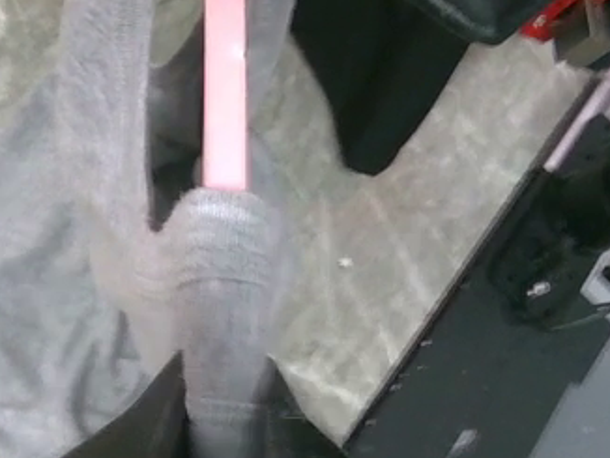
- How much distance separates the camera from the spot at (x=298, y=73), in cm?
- About 55.6 cm.
